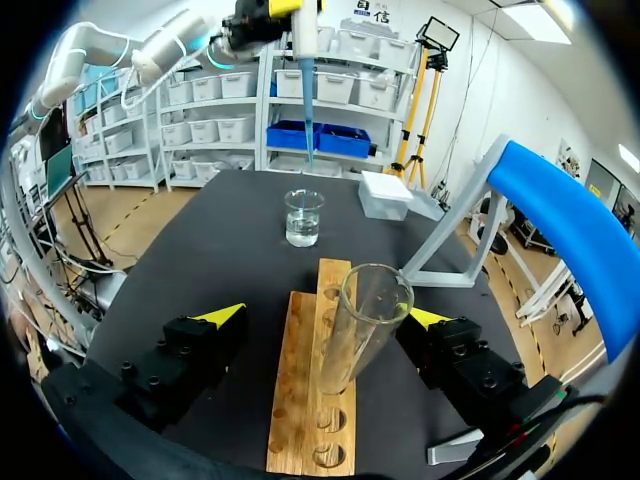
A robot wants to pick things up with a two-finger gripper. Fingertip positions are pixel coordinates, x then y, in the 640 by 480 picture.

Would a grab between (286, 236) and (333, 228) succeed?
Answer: No

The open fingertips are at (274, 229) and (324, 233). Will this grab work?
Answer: No

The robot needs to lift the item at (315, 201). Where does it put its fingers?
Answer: [[278, 212], [328, 215]]

